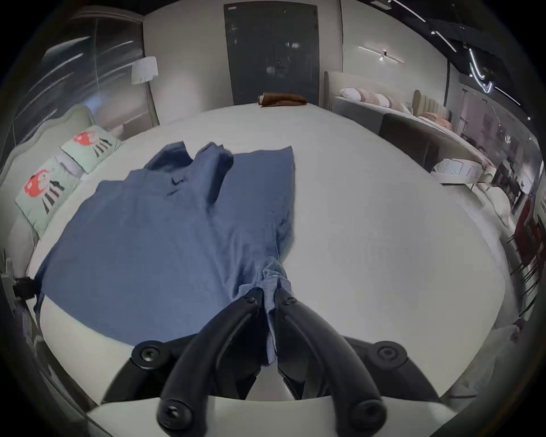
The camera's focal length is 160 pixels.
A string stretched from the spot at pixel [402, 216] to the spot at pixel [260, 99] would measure 97 cm.
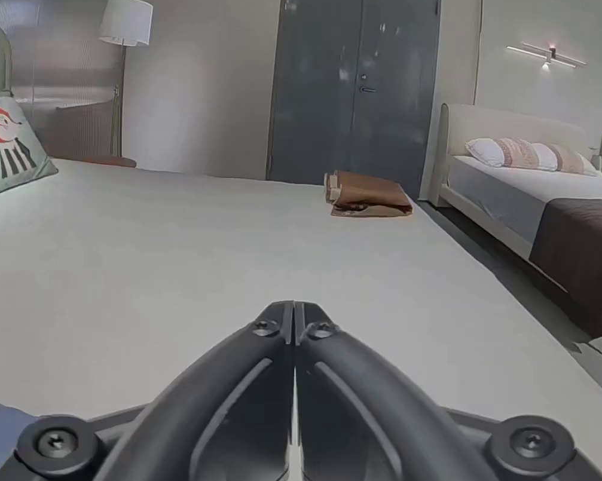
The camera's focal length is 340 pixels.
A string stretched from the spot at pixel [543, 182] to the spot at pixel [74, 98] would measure 332 cm.
